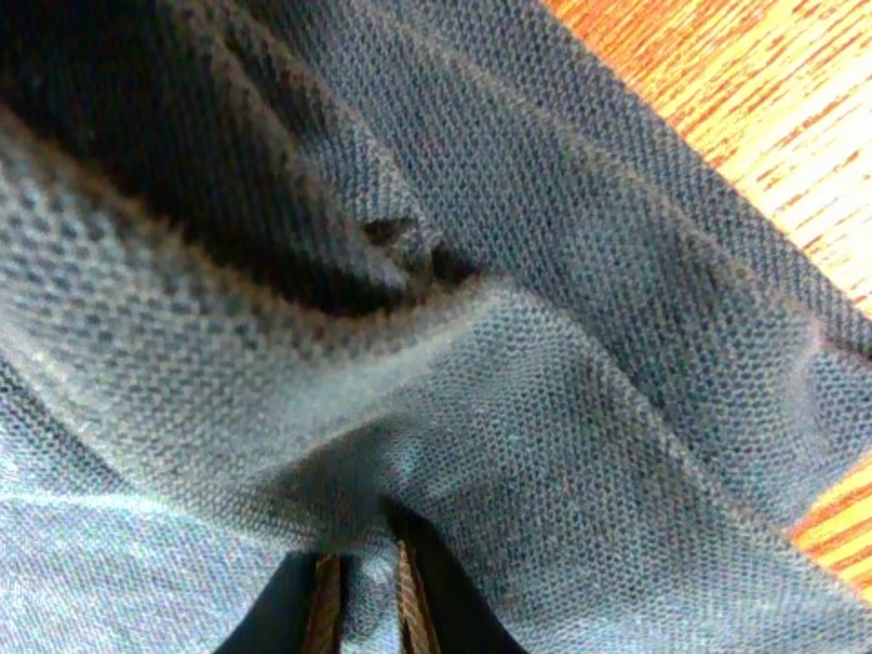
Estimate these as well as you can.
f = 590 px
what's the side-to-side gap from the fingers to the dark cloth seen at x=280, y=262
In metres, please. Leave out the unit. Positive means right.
-0.012
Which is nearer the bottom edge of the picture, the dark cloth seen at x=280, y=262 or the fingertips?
the fingertips
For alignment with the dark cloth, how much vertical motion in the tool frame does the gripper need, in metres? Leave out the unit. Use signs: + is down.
-0.049
